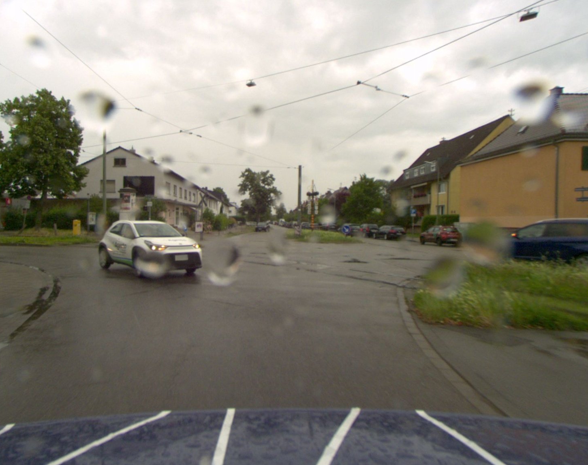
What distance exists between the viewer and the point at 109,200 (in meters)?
36.1

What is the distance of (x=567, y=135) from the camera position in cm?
2457

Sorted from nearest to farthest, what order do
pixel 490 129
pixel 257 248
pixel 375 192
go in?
pixel 257 248, pixel 490 129, pixel 375 192

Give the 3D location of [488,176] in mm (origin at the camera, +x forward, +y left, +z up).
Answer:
(31675, -14551, 4341)

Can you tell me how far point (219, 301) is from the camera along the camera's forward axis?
23.8 feet

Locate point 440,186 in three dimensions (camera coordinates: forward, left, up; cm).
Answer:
(4784, -1682, 551)

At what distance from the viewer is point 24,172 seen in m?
26.4

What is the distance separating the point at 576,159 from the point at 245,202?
54726 mm

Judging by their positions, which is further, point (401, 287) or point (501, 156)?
point (501, 156)

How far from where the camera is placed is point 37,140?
2621 cm

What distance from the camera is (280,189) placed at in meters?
79.5

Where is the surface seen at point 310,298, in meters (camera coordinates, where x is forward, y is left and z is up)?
(7.84, -0.26, -1.36)

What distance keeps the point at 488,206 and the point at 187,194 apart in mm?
36595

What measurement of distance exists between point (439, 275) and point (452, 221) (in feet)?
84.0

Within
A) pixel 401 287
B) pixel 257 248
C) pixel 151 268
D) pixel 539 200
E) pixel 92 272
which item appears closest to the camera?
pixel 151 268

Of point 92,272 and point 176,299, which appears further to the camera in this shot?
point 92,272

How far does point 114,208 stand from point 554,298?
1519 inches

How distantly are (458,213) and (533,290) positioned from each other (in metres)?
28.9

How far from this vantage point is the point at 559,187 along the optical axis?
83.2ft

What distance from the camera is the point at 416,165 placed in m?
54.6

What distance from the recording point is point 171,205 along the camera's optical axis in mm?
42133

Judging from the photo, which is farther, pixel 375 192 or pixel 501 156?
pixel 375 192

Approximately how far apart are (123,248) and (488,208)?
96.5 ft
